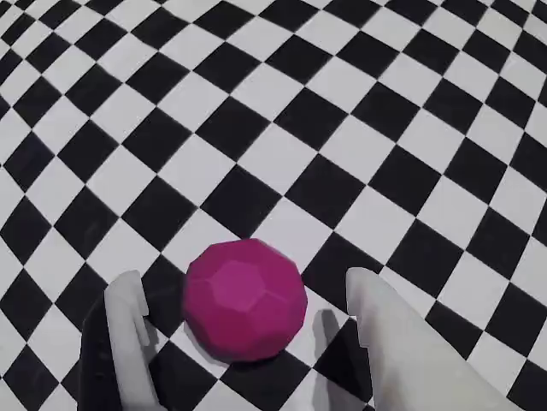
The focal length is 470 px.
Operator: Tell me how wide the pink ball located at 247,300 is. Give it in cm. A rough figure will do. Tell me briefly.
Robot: The pink ball located at 247,300: about 3 cm.
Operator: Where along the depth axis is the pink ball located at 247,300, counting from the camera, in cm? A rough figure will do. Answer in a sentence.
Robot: The camera is 11 cm from the pink ball located at 247,300.
